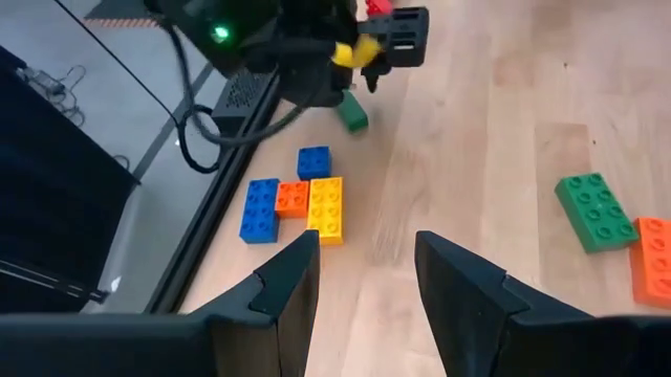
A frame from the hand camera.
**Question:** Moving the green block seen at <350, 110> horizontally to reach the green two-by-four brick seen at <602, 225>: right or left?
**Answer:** right

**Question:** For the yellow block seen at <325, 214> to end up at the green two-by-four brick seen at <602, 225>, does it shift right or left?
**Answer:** right

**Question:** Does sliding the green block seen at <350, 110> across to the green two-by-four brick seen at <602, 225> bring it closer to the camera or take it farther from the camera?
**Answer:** closer

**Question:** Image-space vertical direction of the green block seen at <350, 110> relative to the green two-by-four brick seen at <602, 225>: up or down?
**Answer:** up

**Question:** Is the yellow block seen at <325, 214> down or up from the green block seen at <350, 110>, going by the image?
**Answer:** down

